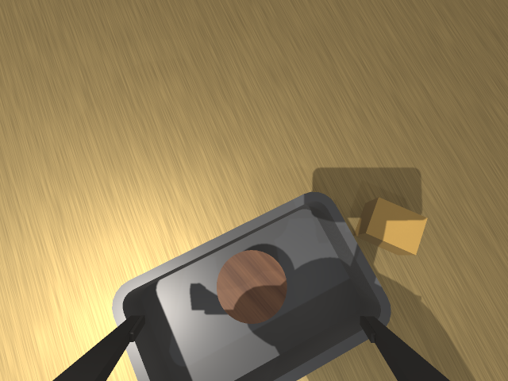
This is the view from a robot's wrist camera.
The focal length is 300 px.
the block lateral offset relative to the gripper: Right 94 mm
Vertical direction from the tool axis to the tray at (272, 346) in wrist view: Down
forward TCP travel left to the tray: 46 mm
